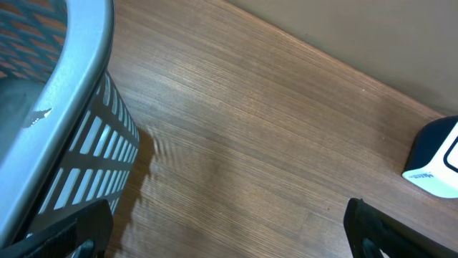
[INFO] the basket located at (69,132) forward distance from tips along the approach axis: 0.5 in
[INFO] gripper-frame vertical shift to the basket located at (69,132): 1.2 in up
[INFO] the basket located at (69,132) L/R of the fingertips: left
